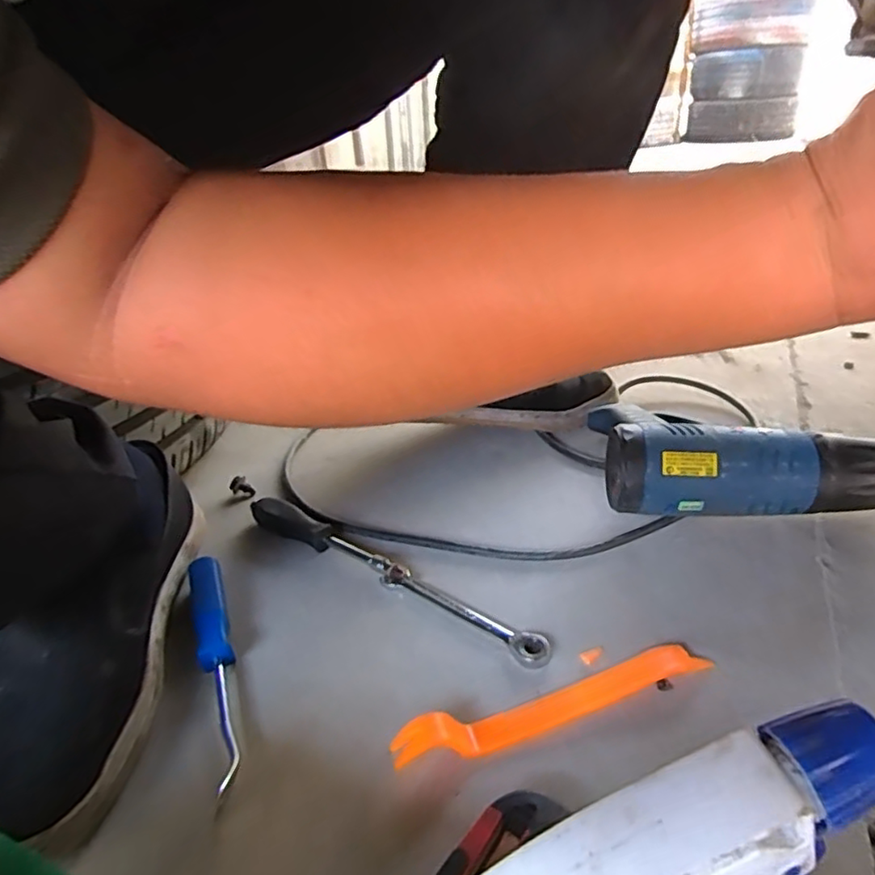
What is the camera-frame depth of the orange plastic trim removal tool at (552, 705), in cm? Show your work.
Edges: (391, 754), (710, 662)
True size across the view ≈ 19.3 cm
Apparent size = √((710 - 391)² + (754 - 662)²) = 332 px
Focal length ≈ 600 px
Depth = focal length · true size / apparent size = 600 · 19.3 / 332 = 34.9 cm
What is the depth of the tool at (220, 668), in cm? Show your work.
Edges: (198, 557), (233, 784)
True size across the view ≈ 14.8 cm
Apparent size = √((233 - 198)² + (784 - 557)²) = 230 px
Depth = focal length · true size / apparent size = 600 · 14.8 / 230 = 38.6 cm
